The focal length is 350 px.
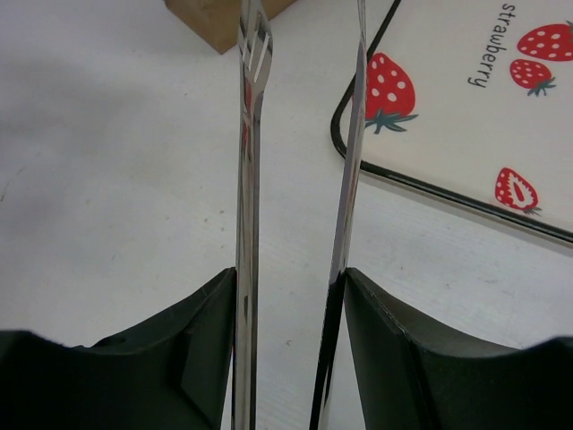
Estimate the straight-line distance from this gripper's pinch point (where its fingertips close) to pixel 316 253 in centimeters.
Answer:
13.2

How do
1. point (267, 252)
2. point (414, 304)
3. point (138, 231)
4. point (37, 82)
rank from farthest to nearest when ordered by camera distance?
point (37, 82)
point (138, 231)
point (267, 252)
point (414, 304)

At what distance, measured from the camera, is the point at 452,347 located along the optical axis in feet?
0.235

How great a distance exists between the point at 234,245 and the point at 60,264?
0.525 ft

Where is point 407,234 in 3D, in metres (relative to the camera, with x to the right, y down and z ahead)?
(0.089, 0.011, 0.275)

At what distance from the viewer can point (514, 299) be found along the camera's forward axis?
0.245 metres

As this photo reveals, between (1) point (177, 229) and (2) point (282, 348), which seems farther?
(1) point (177, 229)

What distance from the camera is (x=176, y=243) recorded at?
0.301 meters

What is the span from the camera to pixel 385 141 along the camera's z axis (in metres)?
0.305

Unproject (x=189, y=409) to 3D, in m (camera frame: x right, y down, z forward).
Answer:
(-0.023, 0.041, 0.076)

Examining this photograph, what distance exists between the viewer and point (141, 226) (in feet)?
1.024

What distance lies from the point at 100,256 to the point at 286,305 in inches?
6.77

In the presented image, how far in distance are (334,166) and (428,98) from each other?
0.107 m

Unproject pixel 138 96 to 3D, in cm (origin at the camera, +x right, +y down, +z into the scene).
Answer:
(-16.6, -13.3, 37.3)

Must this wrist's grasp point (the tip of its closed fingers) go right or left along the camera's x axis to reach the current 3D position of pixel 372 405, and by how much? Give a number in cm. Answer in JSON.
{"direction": "right", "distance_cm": 2.4}

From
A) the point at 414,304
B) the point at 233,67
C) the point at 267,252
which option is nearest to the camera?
the point at 414,304

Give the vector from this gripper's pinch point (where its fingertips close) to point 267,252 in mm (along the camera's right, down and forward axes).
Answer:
(-20, 8, 137)

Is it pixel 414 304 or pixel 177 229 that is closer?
pixel 414 304

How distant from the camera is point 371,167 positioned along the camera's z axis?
0.284 metres

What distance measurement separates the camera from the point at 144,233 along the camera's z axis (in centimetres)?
30.9

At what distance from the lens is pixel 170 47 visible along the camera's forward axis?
394 mm

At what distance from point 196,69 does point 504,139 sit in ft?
1.008

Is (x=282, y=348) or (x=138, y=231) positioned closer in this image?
(x=282, y=348)

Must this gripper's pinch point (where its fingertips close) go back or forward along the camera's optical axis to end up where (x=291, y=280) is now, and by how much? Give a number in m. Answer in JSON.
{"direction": "forward", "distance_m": 0.125}

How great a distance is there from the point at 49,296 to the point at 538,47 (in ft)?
1.605

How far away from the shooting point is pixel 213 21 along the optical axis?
34.3 centimetres

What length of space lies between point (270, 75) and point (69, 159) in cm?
22.2
